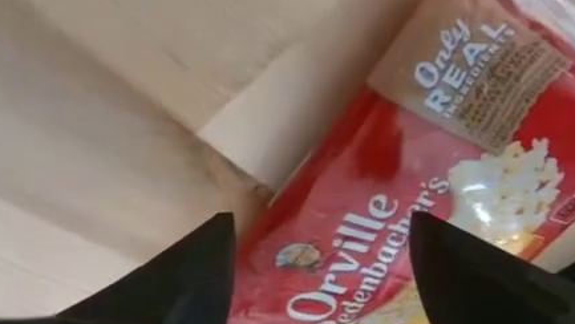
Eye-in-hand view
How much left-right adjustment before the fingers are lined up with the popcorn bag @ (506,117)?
right: 43 mm
